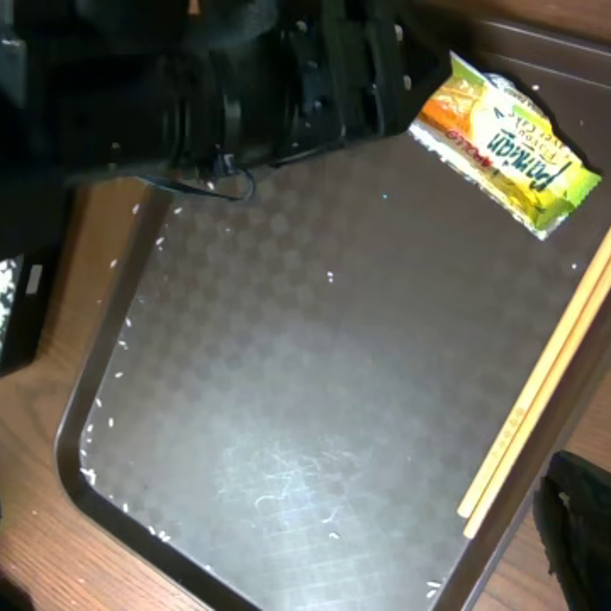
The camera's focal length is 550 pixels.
offset fingertips→the green-yellow snack wrapper, gripper frame, all three axes
(in millimeters)
The TCP reaches the green-yellow snack wrapper after a tool-frame translation of 127 mm to the right, 33 mm up and 255 mm forward.
The stick seen at [552, 350] within 140 mm of the fingers' ends?
no
